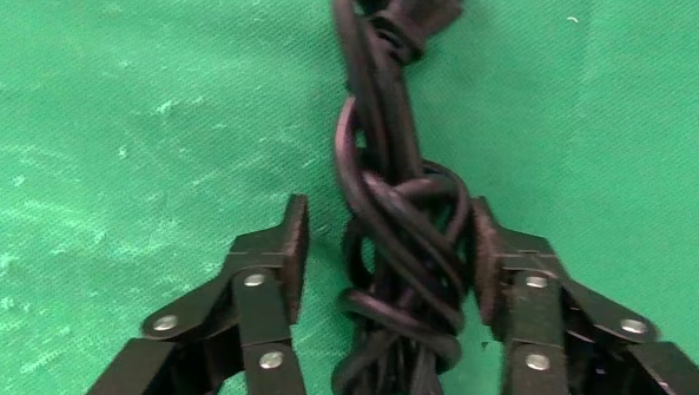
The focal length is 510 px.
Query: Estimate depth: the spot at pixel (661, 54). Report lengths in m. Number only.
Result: 0.182
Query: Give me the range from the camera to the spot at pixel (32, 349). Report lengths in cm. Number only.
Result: 17.9
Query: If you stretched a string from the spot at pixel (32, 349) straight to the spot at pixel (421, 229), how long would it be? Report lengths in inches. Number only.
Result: 5.6
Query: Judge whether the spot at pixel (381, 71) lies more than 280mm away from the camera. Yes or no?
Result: no
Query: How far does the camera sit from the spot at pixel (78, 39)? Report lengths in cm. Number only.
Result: 16.9
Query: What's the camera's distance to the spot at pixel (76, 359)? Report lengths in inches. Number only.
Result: 7.1
